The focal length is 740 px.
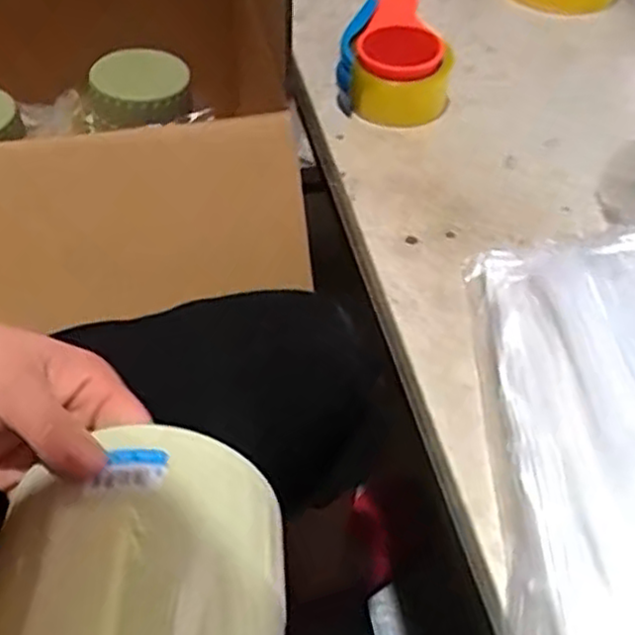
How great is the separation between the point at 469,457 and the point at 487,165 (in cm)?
30.7

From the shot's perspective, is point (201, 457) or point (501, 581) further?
point (501, 581)

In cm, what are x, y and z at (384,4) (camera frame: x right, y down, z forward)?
(6.6, -30.7, 71.7)

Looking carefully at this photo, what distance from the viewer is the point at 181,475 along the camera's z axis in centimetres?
32.6

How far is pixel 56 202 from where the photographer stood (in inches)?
33.97

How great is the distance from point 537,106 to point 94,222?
50.2 centimetres

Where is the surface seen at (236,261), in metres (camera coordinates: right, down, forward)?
(-0.081, -0.056, 0.741)

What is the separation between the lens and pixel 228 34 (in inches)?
36.95

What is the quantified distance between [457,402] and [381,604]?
18.00 inches

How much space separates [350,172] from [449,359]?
0.23 m

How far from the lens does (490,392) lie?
0.48 metres

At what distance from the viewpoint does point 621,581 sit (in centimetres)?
38.2

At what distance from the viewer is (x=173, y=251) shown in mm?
803

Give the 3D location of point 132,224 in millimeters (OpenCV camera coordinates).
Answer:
(-210, -106, 826)

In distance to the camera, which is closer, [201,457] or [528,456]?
[201,457]

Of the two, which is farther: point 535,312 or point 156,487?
point 535,312

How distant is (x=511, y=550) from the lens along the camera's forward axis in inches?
16.34

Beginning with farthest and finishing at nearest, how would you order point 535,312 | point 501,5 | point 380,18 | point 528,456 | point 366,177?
1. point 501,5
2. point 380,18
3. point 366,177
4. point 535,312
5. point 528,456

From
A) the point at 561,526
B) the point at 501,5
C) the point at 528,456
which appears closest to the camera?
the point at 561,526

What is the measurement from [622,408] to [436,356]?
128 mm

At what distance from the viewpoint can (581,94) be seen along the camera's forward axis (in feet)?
2.37

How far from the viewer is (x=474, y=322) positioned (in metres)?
0.52

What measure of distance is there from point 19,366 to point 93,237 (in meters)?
0.56
